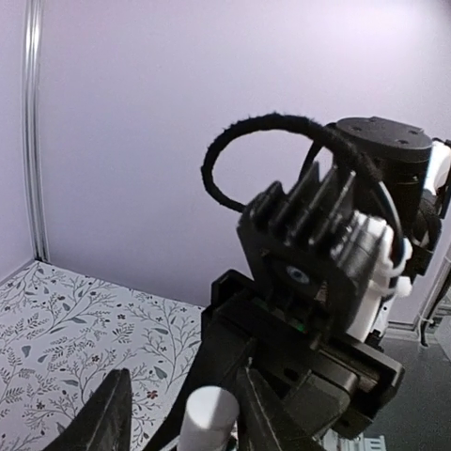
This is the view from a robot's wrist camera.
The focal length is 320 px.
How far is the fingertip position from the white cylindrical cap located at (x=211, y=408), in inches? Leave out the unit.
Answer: 0.6
